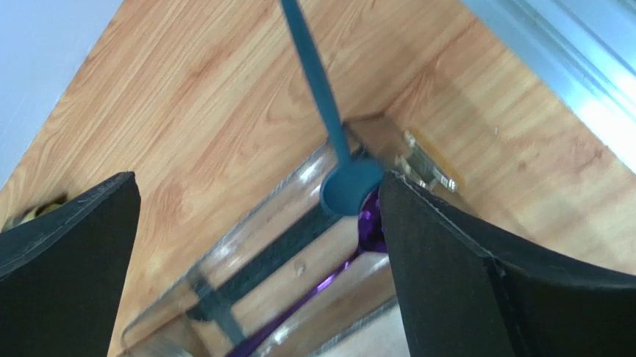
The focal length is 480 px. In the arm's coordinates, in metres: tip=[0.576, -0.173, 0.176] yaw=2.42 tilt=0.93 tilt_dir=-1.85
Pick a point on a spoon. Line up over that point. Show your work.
Spoon: pixel (370, 244)
Going straight down, the gripper lands at: (385, 144)
Error right in the image ≈ -0.006 m
Error up in the image ≈ -0.060 m
Image right, in the arm's axes = (cos(yaw), sin(yaw)) = (cos(2.42), sin(2.42)) = (-0.751, 0.661)
Image up, in the arm's axes = (-sin(yaw), cos(yaw)) = (-0.661, -0.751)
Move = error right * image right + error up * image up = -0.006 * (-0.751, 0.661) + (-0.060) * (-0.661, -0.751) = (0.044, 0.041) m
New position = tip + move = (0.576, -0.173) + (0.044, 0.041) = (0.620, -0.132) m
Distance to move = sqrt(0.044^2 + 0.041^2) = 0.060 m
Lined up to begin with (within 0.02 m)? 0.060 >= 0.02, so no
